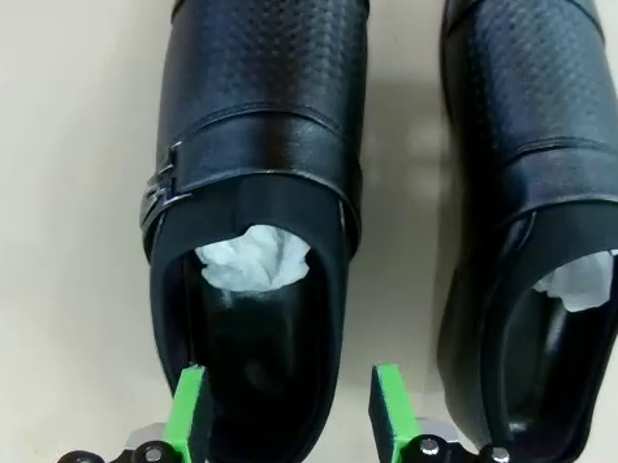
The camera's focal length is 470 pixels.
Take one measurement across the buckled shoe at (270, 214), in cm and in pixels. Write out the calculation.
Actual span ~ 7.6 cm
Edges: (141, 209), (359, 218)
Span in pixels = sqrt((359 - 141)**2 + (218 - 209)**2) = 218 px
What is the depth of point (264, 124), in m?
0.146
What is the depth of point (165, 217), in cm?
15.2
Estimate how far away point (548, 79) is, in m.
0.153
